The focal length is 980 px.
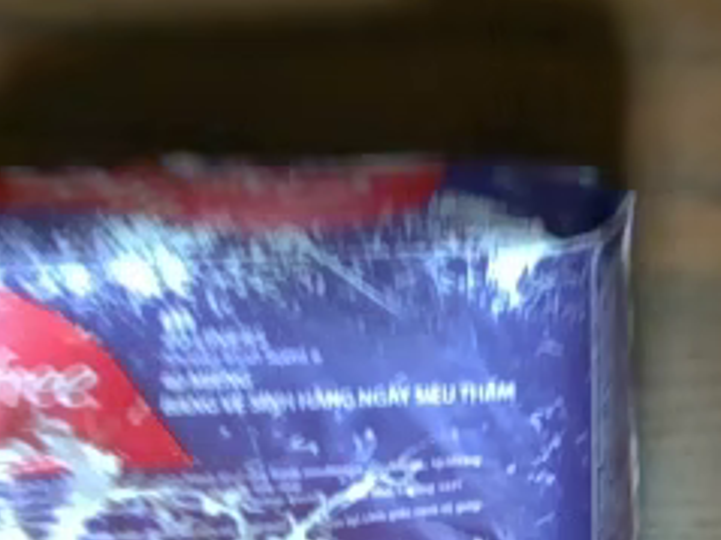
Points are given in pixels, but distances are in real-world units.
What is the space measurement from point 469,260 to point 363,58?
0.065 m

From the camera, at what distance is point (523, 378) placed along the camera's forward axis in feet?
0.431

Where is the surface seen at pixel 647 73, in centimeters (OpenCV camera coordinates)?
(5.2, -3.5, 17.3)

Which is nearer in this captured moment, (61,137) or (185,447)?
(185,447)

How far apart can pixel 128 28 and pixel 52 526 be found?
9.1 centimetres

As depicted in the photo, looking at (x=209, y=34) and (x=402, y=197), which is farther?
(x=209, y=34)

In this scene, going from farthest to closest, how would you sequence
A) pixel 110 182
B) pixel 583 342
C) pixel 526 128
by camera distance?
pixel 526 128, pixel 110 182, pixel 583 342

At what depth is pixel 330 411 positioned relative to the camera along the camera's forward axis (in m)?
0.135

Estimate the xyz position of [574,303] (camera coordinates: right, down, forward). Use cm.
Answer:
(2.9, 0.4, 13.0)

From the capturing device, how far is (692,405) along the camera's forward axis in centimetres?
18.6

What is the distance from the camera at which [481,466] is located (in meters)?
0.135

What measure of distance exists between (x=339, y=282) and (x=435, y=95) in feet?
0.200

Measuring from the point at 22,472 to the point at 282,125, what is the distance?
0.078m

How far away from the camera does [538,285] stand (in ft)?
0.423

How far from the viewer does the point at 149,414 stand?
0.139 m

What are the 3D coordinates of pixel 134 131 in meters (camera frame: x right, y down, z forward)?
(-0.042, -0.026, 0.192)

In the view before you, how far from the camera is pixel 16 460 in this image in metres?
0.144

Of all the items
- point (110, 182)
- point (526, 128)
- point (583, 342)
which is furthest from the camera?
point (526, 128)

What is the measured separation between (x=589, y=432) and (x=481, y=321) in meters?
0.024

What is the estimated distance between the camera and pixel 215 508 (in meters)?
0.140

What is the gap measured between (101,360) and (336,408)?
0.109 ft

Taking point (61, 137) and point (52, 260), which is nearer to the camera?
point (52, 260)

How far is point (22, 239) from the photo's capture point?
14.1 cm
